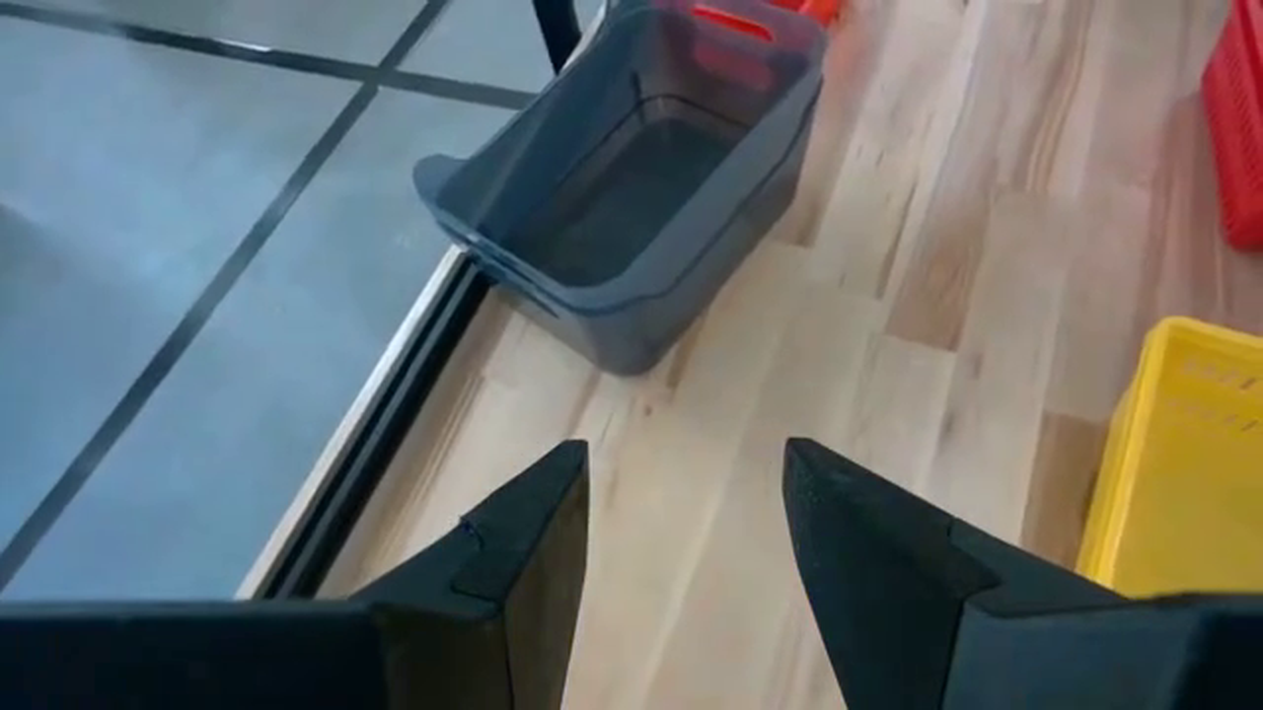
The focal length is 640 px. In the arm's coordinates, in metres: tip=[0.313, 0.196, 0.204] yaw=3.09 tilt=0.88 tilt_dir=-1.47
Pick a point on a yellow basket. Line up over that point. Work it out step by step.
Yellow basket: at (1173, 535)
Spot straight below the gripper: (748, 629)
Error right in the image ≈ 0.188 m
Error up in the image ≈ 0.033 m
Image right, in the arm's axes = (cos(yaw), sin(yaw)) = (cos(3.09), sin(3.09)) = (-0.999, 0.052)
Image up, in the arm's axes = (-sin(yaw), cos(yaw)) = (-0.052, -0.999)
Move = error right · image right + error up · image up = 0.188 · (-0.999, 0.052) + 0.033 · (-0.052, -0.999) = (-0.190, -0.023) m
New position = tip + move = (0.313, 0.196) + (-0.190, -0.023) = (0.123, 0.173) m
Distance to move = √((-0.190)² + (-0.023)²) = 0.191 m
Lined up already (within 0.02 m)? 0.191 ≥ 0.02, so no
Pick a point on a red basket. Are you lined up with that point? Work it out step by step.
Red basket: at (1226, 81)
Spot straight below the gripper: (748, 629)
Error right in the image ≈ 0.286 m
Error up in the image ≈ 0.268 m
Image right, in the arm's axes = (cos(yaw), sin(yaw)) = (cos(3.09), sin(3.09)) = (-0.999, 0.052)
Image up, in the arm's axes = (-sin(yaw), cos(yaw)) = (-0.052, -0.999)
Move = error right · image right + error up · image up = 0.286 · (-0.999, 0.052) + 0.268 · (-0.052, -0.999) = (-0.300, -0.253) m
New position = tip + move = (0.313, 0.196) + (-0.300, -0.253) = (0.013, -0.057) m
Distance to move = √((-0.300)² + (-0.253)²) = 0.392 m
Lined up (within 0.02 m)? 0.392 ≥ 0.02, so no
